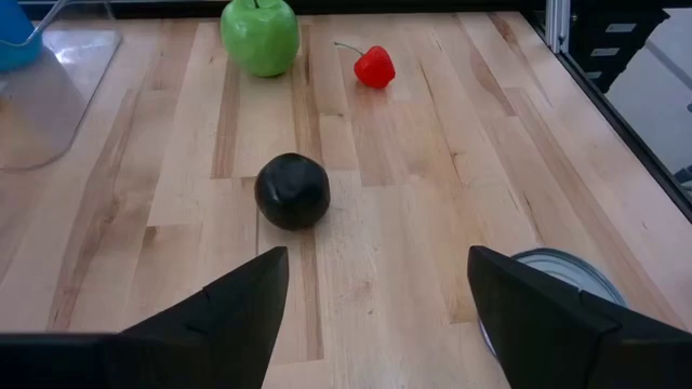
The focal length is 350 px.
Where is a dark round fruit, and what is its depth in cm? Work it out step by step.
Location: (292, 189)
Edge pixels: (292, 152), (292, 230)
Apparent size = 230 - 152 = 78 px
Actual size ≈ 5.7 cm
Distance = focal length * actual size / apparent size = 350 * 5.7 / 78 = 25.6 cm
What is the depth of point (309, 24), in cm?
46.0
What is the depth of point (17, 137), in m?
0.32
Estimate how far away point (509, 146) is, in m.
0.34
